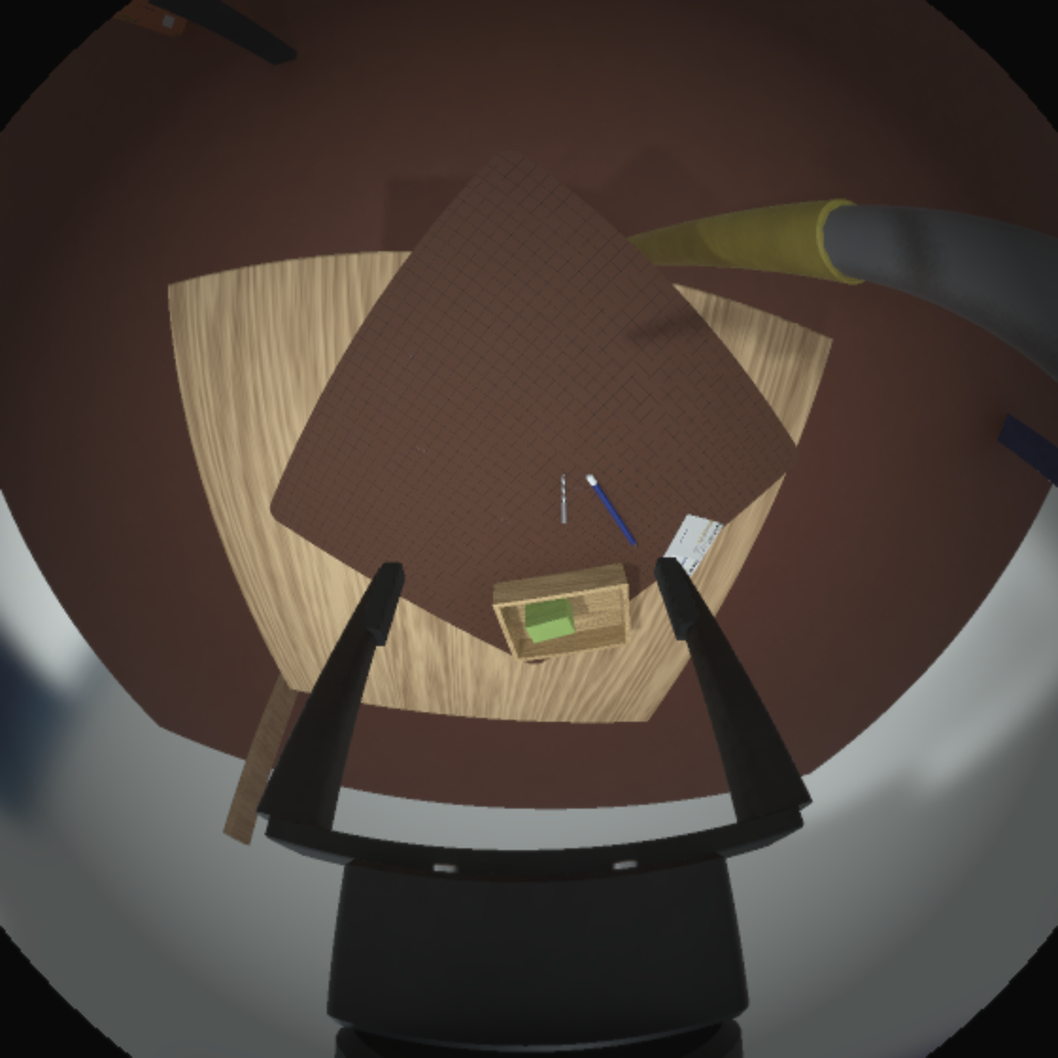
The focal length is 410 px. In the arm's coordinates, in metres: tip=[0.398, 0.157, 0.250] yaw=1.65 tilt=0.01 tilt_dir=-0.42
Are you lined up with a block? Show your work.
Block: pixel (548, 618)
Going straight down, the gripper lands at: (527, 378)
Error right in the picture ≈ 0.021 m
Error up in the picture ≈ -0.274 m
Picture right, in the arm's axes = (cos(yaw), sin(yaw)) = (cos(1.65), sin(1.65)) = (-0.079, 0.997)
Picture up, in the arm's axes = (-sin(yaw), cos(yaw)) = (-0.997, -0.079)
Move = error right × picture right + error up × picture up = 0.021 × (-0.079, 0.997) + (-0.274) × (-0.997, -0.079) = (0.272, 0.043) m
Goal = tip + move = (0.398, 0.157) + (0.272, 0.043) = (0.670, 0.200) m
Length of the move = √(0.272² + 0.043²) = 0.275 m
Lined up (within 0.02 m)? 0.275 ≥ 0.02, so no
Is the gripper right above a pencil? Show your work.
Pencil: pixel (611, 509)
Going straight down, the gripper lands at: (527, 378)
Error right in the picture ≈ 0.088 m
Error up in the picture ≈ -0.140 m
Picture right, in the arm's axes = (cos(yaw), sin(yaw)) = (cos(1.65), sin(1.65)) = (-0.079, 0.997)
Picture up, in the arm's axes = (-sin(yaw), cos(yaw)) = (-0.997, -0.079)
Move = error right × picture right + error up × picture up = 0.088 × (-0.079, 0.997) + (-0.140) × (-0.997, -0.079) = (0.133, 0.099) m
Goal = tip + move = (0.398, 0.157) + (0.133, 0.099) = (0.531, 0.256) m
Length of the move = √(0.133² + 0.099²) = 0.166 m
Lined up (within 0.02 m)? 0.166 ≥ 0.02, so no
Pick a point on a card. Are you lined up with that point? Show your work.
Card: pixel (692, 541)
Going straight down, the gripper lands at: (527, 378)
Error right in the picture ≈ 0.197 m
Error up in the picture ≈ -0.192 m
Picture right, in the arm's axes = (cos(yaw), sin(yaw)) = (cos(1.65), sin(1.65)) = (-0.079, 0.997)
Picture up, in the arm's axes = (-sin(yaw), cos(yaw)) = (-0.997, -0.079)
Move = error right × picture right + error up × picture up = 0.197 × (-0.079, 0.997) + (-0.192) × (-0.997, -0.079) = (0.176, 0.212) m
Goal = tip + move = (0.398, 0.157) + (0.176, 0.212) = (0.574, 0.369) m
Length of the move = √(0.176² + 0.212²) = 0.276 m
Lined up (within 0.02 m)? 0.276 ≥ 0.02, so no
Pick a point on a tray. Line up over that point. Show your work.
Tray: pixel (588, 611)
Going straight down, the gripper lands at: (527, 378)
Error right in the picture ≈ 0.076 m
Error up in the picture ≈ -0.304 m
Picture right, in the arm's axes = (cos(yaw), sin(yaw)) = (cos(1.65), sin(1.65)) = (-0.079, 0.997)
Picture up, in the arm's axes = (-sin(yaw), cos(yaw)) = (-0.997, -0.079)
Move = error right × picture right + error up × picture up = 0.076 × (-0.079, 0.997) + (-0.304) × (-0.997, -0.079) = (0.297, 0.100) m
Goal = tip + move = (0.398, 0.157) + (0.297, 0.100) = (0.695, 0.257) m
Length of the move = √(0.297² + 0.100²) = 0.313 m
Lined up before the move (within 0.02 m)? 0.313 ≥ 0.02, so no
